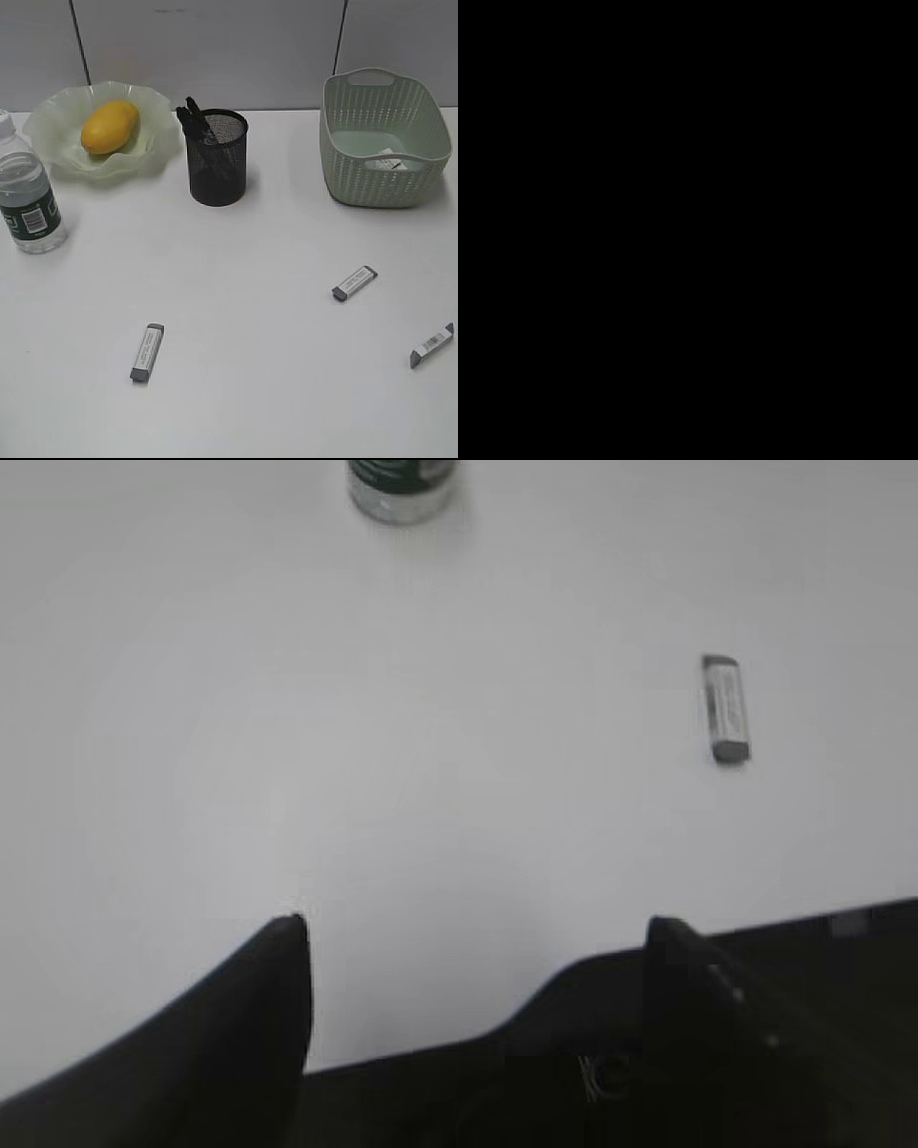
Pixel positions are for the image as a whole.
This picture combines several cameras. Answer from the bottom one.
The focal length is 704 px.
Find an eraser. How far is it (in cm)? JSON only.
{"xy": [728, 708], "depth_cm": 36.2}
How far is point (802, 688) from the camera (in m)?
0.38
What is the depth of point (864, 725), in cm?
37.8
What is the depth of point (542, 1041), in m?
0.30
